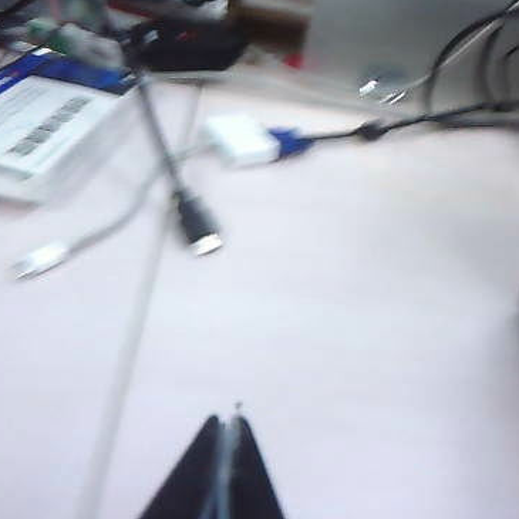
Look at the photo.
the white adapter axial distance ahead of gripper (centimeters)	38.4
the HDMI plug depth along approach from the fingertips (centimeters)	26.4
